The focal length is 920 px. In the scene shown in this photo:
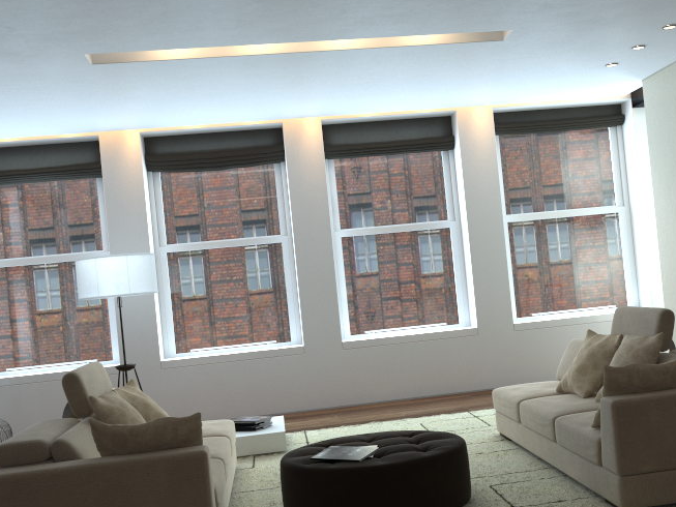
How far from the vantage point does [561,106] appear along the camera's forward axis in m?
9.99

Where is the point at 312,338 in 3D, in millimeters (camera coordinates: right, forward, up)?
(-263, 9533, -884)

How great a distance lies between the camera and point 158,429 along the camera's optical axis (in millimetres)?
4341

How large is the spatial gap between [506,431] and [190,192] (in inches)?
185

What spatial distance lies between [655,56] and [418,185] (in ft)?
10.0

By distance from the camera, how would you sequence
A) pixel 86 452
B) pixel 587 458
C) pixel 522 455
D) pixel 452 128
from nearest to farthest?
pixel 86 452
pixel 587 458
pixel 522 455
pixel 452 128

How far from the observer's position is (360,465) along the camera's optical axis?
15.4ft

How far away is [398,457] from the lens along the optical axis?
4747mm

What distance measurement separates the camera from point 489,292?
9.69 m

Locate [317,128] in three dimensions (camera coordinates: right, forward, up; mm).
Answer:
(-210, 9622, 1298)

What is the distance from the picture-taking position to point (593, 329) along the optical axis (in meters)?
9.75

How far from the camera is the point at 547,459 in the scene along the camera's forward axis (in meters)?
5.63

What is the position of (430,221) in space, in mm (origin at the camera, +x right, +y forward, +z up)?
(1013, 10037, 346)

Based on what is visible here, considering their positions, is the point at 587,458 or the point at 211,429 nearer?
the point at 587,458

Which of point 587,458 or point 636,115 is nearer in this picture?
point 587,458

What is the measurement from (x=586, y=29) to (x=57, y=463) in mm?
4752

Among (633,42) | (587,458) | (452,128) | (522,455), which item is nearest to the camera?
(587,458)

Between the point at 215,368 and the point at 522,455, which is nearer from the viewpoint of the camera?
the point at 522,455

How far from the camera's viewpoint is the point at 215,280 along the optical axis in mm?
9818

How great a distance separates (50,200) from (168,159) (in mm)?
1286

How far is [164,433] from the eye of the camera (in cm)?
434

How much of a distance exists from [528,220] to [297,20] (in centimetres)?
491

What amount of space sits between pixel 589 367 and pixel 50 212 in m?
6.11
